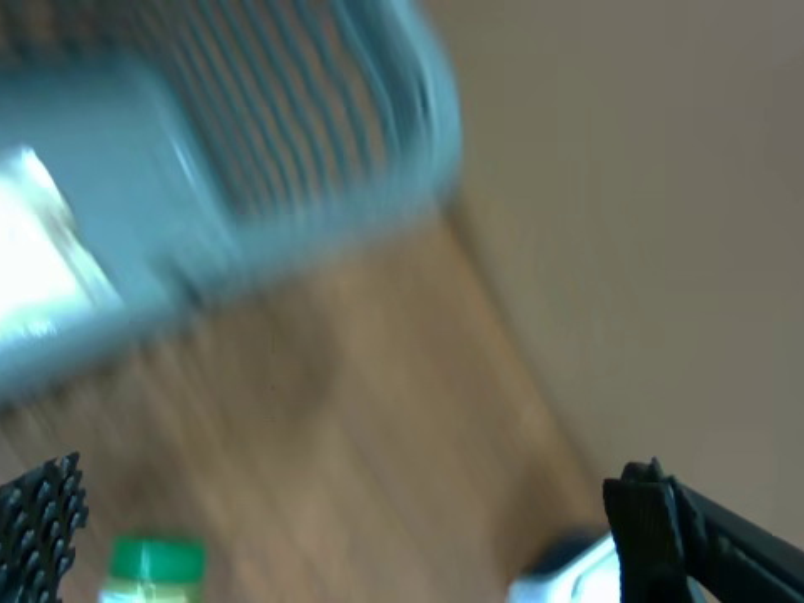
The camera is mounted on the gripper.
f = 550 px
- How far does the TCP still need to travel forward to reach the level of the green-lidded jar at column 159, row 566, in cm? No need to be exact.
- approximately 18 cm
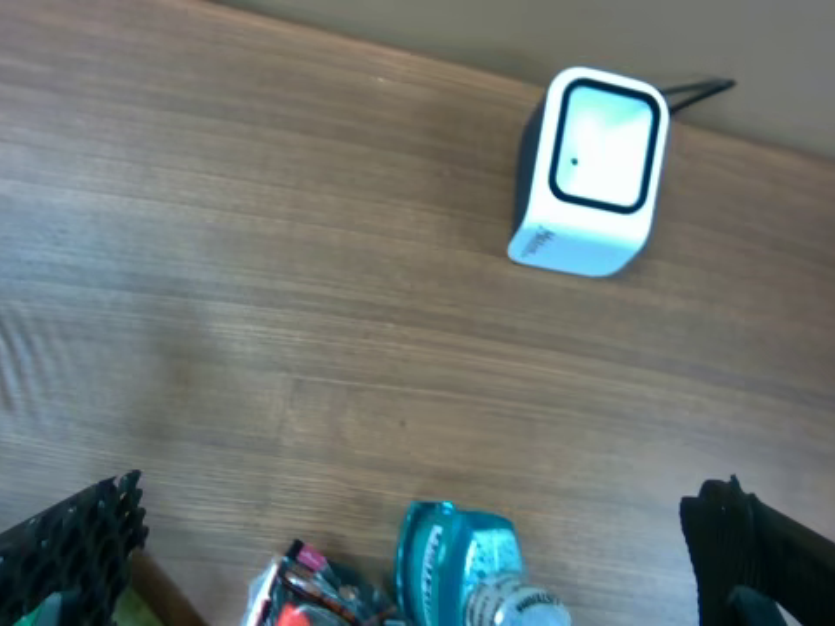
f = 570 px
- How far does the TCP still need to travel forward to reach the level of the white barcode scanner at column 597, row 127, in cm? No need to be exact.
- approximately 32 cm
